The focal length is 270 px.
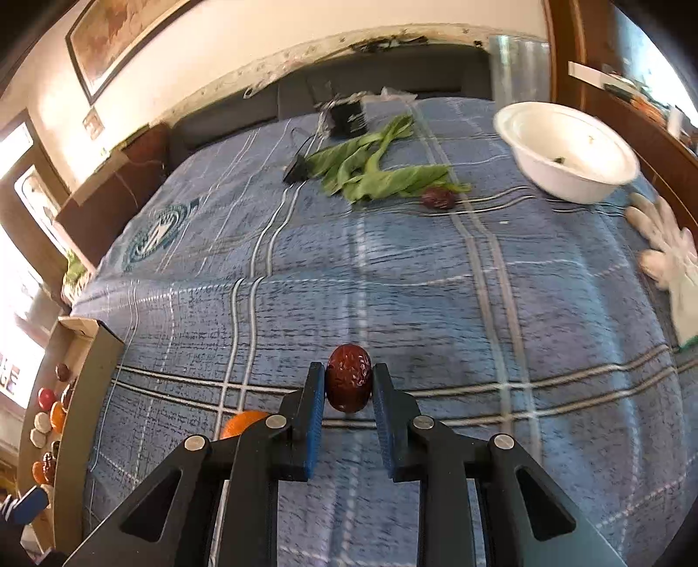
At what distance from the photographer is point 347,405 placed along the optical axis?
0.364 ft

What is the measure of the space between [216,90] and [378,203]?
1.626 m

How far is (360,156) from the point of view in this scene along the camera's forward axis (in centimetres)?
25.2

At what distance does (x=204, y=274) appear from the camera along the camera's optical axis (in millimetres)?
217

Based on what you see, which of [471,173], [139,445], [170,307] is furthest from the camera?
[471,173]

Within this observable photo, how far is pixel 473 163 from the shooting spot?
0.728ft

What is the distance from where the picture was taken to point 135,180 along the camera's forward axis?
1093 mm

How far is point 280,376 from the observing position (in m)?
0.144

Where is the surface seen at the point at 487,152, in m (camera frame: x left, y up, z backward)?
(-0.155, 0.161, -0.229)

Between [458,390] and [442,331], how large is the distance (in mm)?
33

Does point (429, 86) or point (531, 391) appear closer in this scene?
point (531, 391)

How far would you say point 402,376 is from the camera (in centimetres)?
12.7

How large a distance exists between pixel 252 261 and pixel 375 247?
95mm

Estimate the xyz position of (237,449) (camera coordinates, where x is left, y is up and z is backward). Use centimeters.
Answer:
(3.0, -4.1, -6.2)

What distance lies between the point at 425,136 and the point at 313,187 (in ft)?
0.531

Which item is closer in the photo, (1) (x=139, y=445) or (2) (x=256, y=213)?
(1) (x=139, y=445)

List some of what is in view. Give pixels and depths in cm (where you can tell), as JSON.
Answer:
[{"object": "white glove", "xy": [672, 266]}, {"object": "dark red date", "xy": [349, 377], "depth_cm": 11.1}, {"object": "white bowl", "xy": [567, 151]}]

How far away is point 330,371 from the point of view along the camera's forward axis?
0.115m
